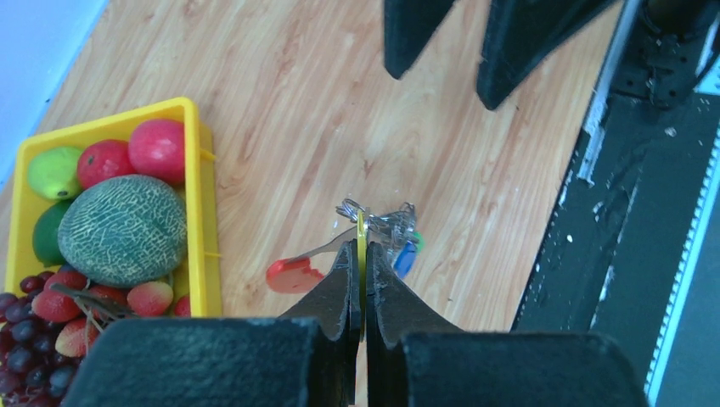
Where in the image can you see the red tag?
(291,275)

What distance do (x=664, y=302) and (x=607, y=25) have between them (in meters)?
0.305

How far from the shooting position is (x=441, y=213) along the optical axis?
1.318 ft

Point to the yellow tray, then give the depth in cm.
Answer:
(199,213), 39.5 cm

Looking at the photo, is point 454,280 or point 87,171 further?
point 87,171

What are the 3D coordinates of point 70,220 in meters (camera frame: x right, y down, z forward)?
(-0.280, 0.013, 0.344)

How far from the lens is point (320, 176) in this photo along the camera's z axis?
0.438 metres

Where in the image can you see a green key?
(419,242)

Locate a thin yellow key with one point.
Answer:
(362, 231)

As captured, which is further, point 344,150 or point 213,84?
point 213,84

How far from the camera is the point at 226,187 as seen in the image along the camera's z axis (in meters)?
0.460

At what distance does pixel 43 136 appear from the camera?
455 mm

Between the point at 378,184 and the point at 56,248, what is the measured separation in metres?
0.378

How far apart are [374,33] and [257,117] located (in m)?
0.185

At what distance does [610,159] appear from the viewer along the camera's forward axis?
378 millimetres

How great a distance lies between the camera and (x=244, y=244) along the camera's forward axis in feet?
1.438

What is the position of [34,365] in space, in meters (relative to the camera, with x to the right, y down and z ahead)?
(-0.324, 0.154, 0.355)

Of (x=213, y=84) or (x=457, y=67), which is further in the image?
(x=213, y=84)

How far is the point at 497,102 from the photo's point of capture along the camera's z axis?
0.139 m

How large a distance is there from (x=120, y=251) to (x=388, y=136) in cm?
30.0

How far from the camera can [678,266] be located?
34.3 centimetres
